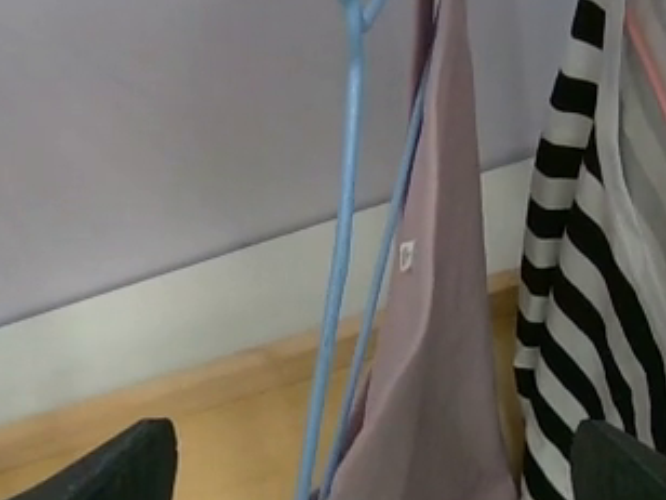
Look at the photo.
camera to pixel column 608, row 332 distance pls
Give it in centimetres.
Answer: 42.0 centimetres.
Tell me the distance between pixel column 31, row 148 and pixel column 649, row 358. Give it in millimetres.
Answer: 437 millimetres.
